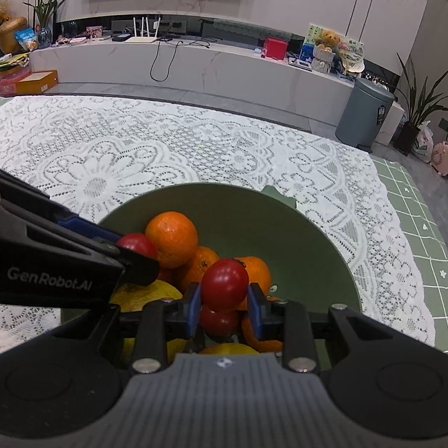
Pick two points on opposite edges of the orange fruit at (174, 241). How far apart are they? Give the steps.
Actual span: about 4.2 cm
Edges: (161, 213), (185, 262)
Span in the image = sqrt((185 - 161)^2 + (262 - 213)^2) = 55 px
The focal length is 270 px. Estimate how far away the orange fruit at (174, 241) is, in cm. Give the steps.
Distance from the camera = focal length * actual span / span in the image = 270 * 4.2 / 55 = 20.6 cm
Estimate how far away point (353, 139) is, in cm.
139.8
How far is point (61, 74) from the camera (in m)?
1.508
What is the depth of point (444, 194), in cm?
135.2
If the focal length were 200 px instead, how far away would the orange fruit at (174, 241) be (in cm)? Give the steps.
Distance from the camera = focal length * actual span / span in the image = 200 * 4.2 / 55 = 15.3 cm
